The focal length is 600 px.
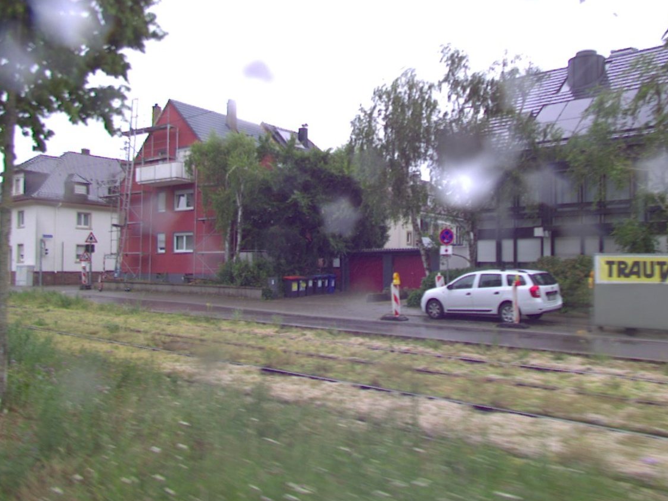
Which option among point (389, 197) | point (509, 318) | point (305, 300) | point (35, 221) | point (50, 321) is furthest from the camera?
point (35, 221)

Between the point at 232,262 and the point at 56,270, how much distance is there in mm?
20753

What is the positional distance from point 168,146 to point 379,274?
1709 cm

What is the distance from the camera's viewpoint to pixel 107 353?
11.3 meters

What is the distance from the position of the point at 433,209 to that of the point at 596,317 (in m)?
8.64

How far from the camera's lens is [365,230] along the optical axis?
35193 millimetres

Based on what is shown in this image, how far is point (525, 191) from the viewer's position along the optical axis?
20406 millimetres

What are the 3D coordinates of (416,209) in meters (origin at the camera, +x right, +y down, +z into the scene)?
(3.21, -1.55, 22.99)

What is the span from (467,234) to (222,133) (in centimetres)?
2401

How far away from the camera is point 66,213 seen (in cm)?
5071

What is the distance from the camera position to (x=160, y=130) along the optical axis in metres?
39.5

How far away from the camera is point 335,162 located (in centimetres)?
3359

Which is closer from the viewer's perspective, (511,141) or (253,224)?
(511,141)

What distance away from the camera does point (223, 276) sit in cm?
3296

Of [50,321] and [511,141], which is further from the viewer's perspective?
[511,141]

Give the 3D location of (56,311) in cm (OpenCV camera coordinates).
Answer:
(-1054, 224, 2319)

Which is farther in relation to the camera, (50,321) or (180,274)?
(180,274)

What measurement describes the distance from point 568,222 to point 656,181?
6.65 meters

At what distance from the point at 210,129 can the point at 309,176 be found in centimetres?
1241

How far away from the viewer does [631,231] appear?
18.3 metres

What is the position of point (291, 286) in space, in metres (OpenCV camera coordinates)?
(-2.16, 1.79, 30.57)

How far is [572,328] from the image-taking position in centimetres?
1615

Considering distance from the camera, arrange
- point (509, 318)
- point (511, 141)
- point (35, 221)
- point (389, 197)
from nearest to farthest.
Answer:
point (509, 318), point (511, 141), point (389, 197), point (35, 221)
